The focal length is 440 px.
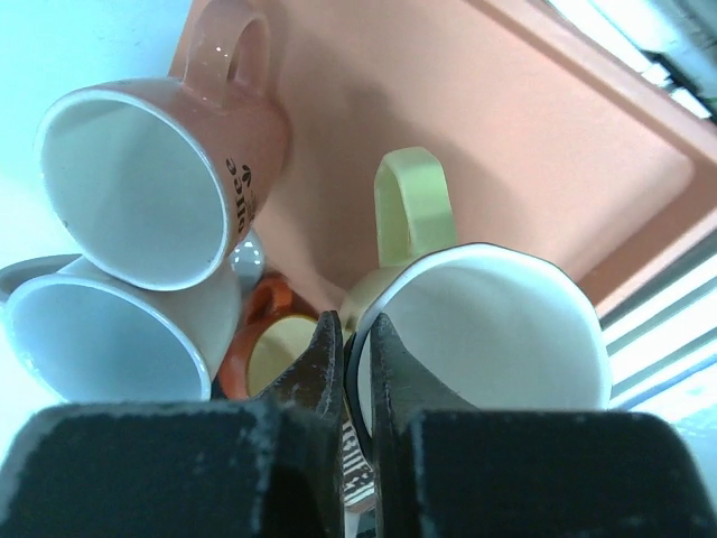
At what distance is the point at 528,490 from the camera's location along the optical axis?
1.21 inches

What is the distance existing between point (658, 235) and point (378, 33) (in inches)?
6.00

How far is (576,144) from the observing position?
19.2 cm

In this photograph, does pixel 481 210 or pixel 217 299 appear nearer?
pixel 217 299

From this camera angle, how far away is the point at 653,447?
0.108 feet

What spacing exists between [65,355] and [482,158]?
8.13 inches

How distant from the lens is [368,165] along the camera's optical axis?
8.51 inches

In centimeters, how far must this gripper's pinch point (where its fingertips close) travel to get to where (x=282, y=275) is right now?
12.3

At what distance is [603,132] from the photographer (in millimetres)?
187

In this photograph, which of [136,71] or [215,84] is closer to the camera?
[215,84]

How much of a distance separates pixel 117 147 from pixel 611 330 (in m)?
0.27

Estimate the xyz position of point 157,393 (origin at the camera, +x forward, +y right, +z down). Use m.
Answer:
(0.208, -0.099, 0.058)

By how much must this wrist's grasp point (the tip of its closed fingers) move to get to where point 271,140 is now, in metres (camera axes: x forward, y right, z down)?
(0.032, -0.037, -0.071)

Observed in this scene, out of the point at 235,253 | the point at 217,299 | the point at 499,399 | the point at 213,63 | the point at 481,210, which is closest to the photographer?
the point at 213,63

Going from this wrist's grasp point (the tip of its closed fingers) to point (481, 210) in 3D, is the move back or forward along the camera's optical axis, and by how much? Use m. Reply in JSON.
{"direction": "forward", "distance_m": 0.067}

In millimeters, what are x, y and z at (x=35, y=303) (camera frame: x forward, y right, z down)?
(169, -128, 12)

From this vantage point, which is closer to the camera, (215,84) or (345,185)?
(215,84)

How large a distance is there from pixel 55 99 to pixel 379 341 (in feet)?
0.81

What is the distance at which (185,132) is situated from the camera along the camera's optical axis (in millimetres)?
128

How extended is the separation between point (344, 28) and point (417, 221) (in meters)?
0.10

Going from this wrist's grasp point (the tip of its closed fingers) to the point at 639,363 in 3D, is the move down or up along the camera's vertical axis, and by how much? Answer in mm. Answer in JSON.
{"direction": "down", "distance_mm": 40}

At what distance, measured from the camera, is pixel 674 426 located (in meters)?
0.29

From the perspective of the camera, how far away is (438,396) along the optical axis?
0.08 meters

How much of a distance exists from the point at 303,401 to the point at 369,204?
162 mm

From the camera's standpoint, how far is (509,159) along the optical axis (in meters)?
0.20

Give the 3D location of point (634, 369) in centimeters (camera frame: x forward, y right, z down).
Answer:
(27.1, 16.9, 6.1)

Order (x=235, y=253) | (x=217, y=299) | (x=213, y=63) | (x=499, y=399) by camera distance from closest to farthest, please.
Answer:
(x=213, y=63) → (x=499, y=399) → (x=217, y=299) → (x=235, y=253)
